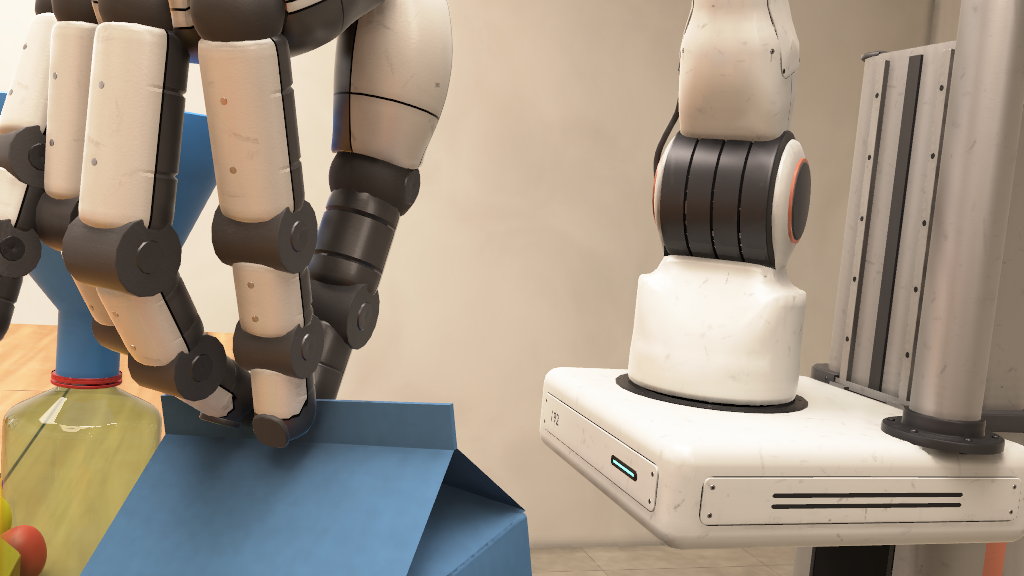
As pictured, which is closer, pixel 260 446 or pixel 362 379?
pixel 260 446

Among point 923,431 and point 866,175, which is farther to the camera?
point 866,175

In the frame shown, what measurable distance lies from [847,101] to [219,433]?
339.9cm

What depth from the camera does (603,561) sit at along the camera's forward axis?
10.457 feet

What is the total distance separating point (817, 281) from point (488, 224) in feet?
4.04

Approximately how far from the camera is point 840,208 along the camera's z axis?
11.301ft

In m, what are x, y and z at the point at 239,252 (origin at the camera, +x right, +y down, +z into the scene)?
(-0.079, -0.010, 0.280)

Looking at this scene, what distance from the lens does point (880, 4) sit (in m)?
3.40

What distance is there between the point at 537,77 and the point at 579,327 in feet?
2.69

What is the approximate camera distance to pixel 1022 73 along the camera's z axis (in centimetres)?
71.8

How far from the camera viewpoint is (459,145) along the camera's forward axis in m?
3.02

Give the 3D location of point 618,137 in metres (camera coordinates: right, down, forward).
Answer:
(0.348, -0.492, 3.174)

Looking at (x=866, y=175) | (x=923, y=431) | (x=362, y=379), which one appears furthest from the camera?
(x=362, y=379)

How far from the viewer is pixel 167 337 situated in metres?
0.28

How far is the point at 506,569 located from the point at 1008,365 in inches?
26.93

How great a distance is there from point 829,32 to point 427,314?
1.70 metres

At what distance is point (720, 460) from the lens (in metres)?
0.68

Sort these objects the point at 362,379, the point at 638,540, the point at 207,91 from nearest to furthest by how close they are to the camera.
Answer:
the point at 207,91, the point at 362,379, the point at 638,540

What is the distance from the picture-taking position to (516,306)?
3.14 metres

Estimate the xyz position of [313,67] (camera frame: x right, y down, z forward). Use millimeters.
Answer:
(-587, -653, 2873)

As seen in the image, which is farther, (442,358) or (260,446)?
(442,358)

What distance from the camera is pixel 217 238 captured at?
0.920 feet

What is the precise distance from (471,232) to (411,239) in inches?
7.60
